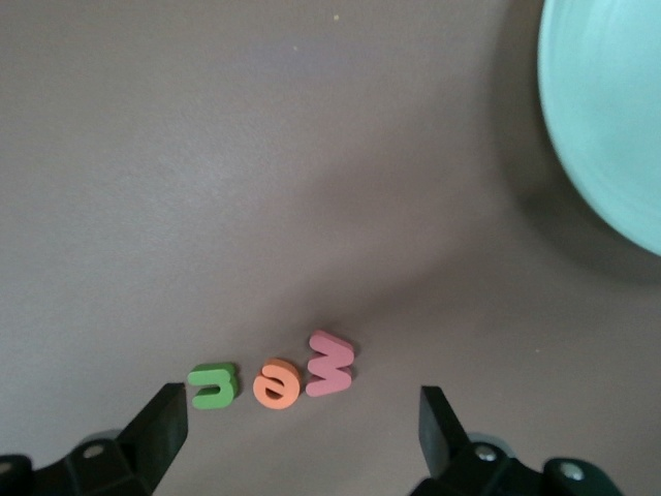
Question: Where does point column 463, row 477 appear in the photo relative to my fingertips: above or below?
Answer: Below.

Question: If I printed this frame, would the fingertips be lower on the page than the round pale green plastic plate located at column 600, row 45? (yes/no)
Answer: Yes.

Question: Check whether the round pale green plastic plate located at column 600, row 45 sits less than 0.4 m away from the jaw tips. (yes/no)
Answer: Yes.

